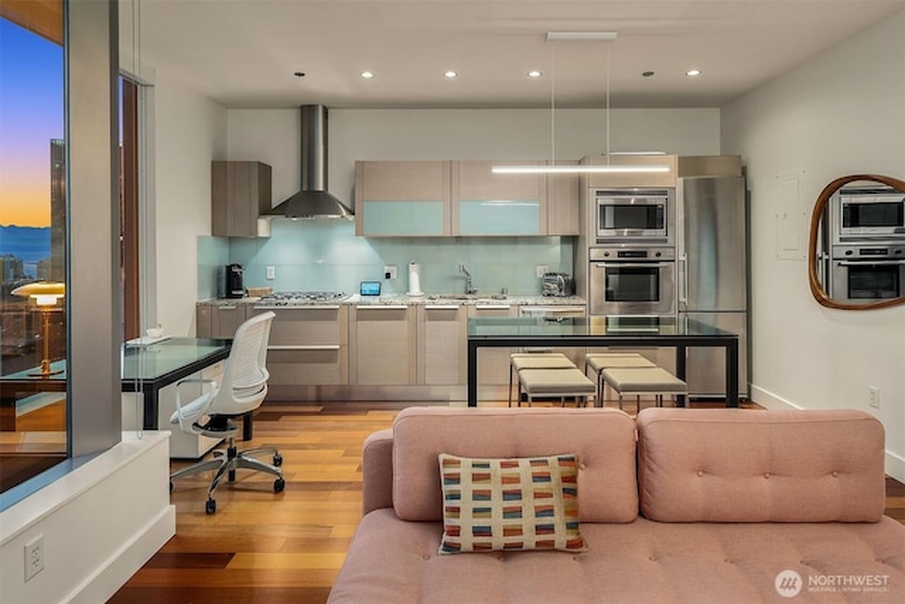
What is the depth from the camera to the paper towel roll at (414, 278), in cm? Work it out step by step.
Edge pixels: (415, 261), (415, 296)
True size parallel to the image plane ≈ 31.5 cm
Size in pixels = 296 − 261 = 35 px
Focal length ≈ 690 px
Depth = focal length × true size ÷ size in pixels = 690 × 31.5 ÷ 35 = 621.0 cm
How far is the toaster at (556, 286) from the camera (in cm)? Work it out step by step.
Edge pixels: (541, 284), (574, 284)
True size parallel to the image plane ≈ 28.9 cm
Size in pixels = 574 − 541 = 33 px
Depth = focal length × true size ÷ size in pixels = 690 × 28.9 ÷ 33 = 604.3 cm
